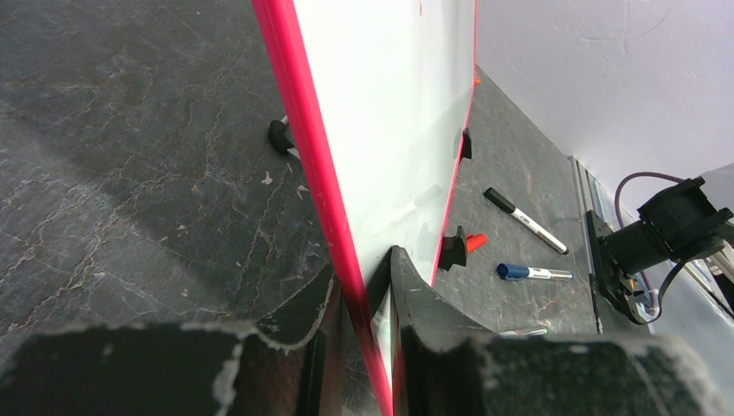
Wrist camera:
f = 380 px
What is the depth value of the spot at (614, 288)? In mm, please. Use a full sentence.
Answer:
The camera is separated from the spot at (614, 288) by 484 millimetres.
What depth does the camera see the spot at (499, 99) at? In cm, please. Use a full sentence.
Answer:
Measured from the camera, the spot at (499, 99) is 67.9 centimetres away.
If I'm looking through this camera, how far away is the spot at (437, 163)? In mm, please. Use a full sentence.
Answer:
The camera sees the spot at (437, 163) at a depth of 233 millimetres.
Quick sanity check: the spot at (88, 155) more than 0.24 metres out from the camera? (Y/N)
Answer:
N
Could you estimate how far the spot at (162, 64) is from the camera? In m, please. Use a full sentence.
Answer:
The spot at (162, 64) is at a depth of 0.234 metres.
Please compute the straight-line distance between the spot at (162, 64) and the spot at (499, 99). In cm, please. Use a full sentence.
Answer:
Measured point to point, the spot at (162, 64) and the spot at (499, 99) are 58.4 centimetres apart.
